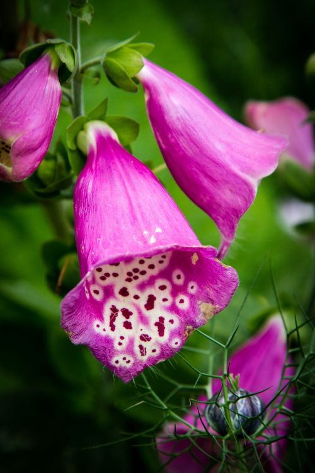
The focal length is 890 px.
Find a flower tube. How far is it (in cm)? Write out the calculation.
Location: (137, 263)
Edges: (103, 123), (157, 361)
Size in the image = sqrt((157 - 103)**2 + (361 - 123)**2) = 244 px
Physical size ~ 4.5 cm
Depth = focal length * physical size / size in the image = 890 * 4.5 / 244 = 16.4 cm
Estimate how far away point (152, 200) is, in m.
0.166
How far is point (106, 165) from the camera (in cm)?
17.1
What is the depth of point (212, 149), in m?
0.175
